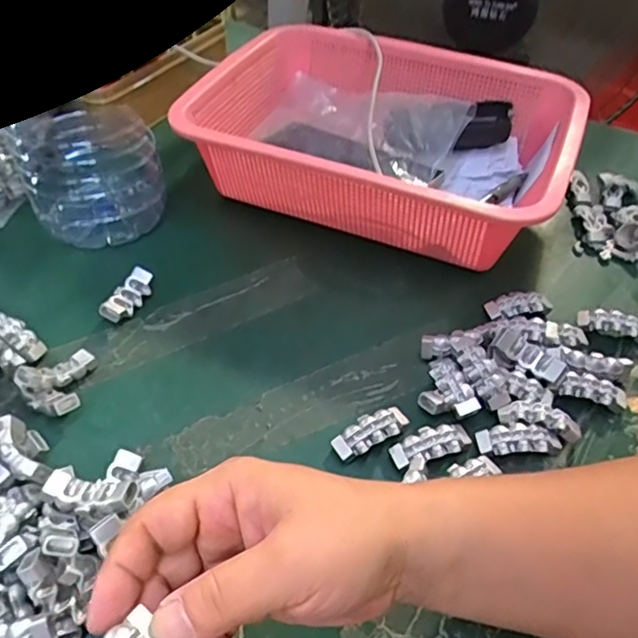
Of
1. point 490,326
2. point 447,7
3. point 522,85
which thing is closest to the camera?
point 490,326

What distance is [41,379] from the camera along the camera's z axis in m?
0.37

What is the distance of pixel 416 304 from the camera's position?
0.45 m

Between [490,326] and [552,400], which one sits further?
[490,326]

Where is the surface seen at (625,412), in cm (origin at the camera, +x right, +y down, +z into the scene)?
(19.3, 5.9, 37.6)

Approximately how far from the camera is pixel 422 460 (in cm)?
33.9

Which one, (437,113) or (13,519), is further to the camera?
(437,113)

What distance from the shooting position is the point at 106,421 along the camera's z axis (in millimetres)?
370

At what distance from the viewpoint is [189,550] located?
23.9 cm

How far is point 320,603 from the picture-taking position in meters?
0.21

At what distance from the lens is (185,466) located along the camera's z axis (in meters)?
0.35

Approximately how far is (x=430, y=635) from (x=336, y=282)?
24.8 centimetres

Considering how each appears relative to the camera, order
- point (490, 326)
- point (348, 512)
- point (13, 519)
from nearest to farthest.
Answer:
point (348, 512) → point (13, 519) → point (490, 326)

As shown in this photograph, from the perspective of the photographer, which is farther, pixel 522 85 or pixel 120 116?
pixel 522 85

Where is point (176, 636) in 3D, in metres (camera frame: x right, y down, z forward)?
(-0.050, 0.111, 0.209)

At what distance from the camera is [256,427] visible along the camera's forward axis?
36.7 cm

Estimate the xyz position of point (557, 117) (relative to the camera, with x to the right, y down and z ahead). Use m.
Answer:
(0.203, -0.172, 0.507)

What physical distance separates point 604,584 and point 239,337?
0.26 meters

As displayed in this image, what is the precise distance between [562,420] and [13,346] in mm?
346

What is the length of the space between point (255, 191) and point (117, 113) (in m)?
0.12

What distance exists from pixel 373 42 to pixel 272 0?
0.456ft

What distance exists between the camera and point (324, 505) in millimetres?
221

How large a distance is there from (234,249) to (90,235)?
0.382 ft
